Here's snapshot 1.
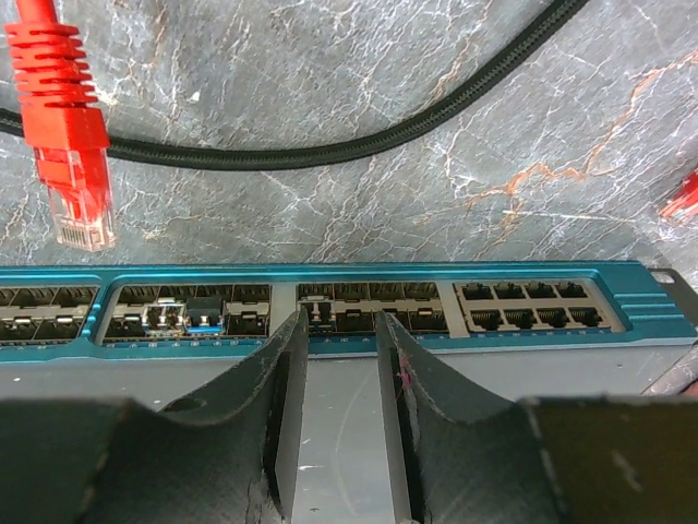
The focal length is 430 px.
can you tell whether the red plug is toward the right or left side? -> left
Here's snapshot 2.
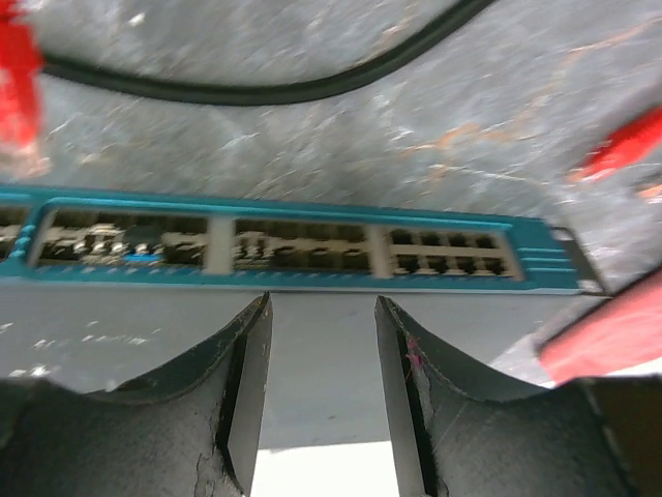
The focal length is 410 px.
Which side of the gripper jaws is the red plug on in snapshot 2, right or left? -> right
